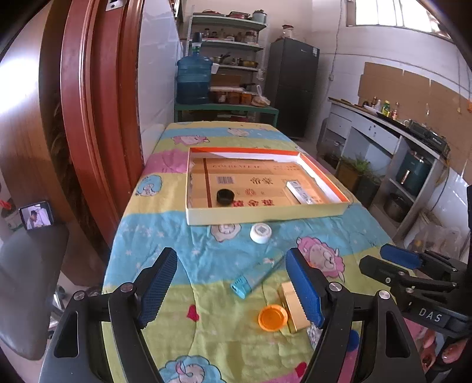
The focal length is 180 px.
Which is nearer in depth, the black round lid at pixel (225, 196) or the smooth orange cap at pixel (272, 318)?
smooth orange cap

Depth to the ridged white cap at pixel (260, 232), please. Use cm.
25.1

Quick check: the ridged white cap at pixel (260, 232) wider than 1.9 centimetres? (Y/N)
Y

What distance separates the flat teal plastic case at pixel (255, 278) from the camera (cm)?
19.6

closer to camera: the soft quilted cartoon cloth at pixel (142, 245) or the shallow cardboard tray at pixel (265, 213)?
soft quilted cartoon cloth

